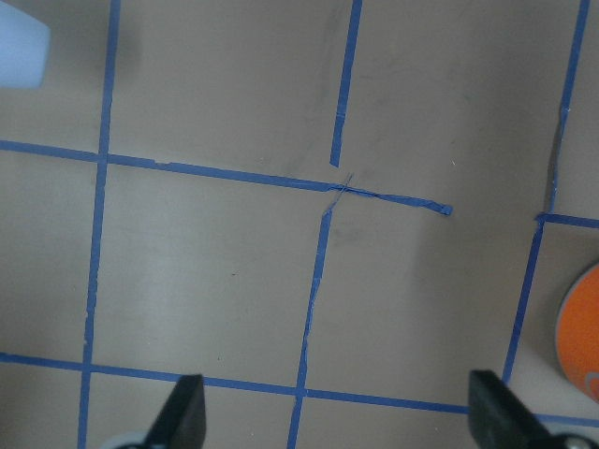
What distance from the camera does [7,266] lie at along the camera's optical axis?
472mm

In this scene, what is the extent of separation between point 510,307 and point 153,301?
0.402 metres

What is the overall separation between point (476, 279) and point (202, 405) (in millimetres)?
415

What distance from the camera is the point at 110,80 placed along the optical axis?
449mm

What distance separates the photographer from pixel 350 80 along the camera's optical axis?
455mm

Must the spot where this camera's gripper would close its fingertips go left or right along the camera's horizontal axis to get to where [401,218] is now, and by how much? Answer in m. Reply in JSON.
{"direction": "right", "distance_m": 0.099}

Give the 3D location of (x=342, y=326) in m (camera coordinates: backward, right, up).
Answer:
(-0.492, 0.047, -0.114)

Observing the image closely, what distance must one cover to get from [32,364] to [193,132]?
1.049ft

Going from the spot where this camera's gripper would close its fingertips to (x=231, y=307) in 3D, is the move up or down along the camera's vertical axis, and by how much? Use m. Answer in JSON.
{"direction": "down", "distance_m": 0.033}

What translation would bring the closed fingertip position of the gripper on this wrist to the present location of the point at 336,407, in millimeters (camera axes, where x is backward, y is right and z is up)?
(-345, 29, -153)

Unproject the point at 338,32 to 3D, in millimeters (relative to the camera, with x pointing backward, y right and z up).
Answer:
(-448, 39, 200)

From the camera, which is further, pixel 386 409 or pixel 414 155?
pixel 386 409

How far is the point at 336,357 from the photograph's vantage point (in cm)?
49.7

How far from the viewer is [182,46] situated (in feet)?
1.463

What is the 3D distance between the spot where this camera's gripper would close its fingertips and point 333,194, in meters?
0.325

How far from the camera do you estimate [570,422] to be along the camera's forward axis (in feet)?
1.697

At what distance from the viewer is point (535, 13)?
1.480ft

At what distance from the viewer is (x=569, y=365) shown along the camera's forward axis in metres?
0.468

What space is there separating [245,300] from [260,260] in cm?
4.9

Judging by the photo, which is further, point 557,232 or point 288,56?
point 557,232

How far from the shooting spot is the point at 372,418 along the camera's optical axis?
1.668 feet

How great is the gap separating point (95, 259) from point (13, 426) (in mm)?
224

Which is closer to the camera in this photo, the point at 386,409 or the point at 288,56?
the point at 288,56

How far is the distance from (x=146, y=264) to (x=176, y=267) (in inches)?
1.29

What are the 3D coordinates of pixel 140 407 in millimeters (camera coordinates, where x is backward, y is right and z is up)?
(-499, -184, -209)
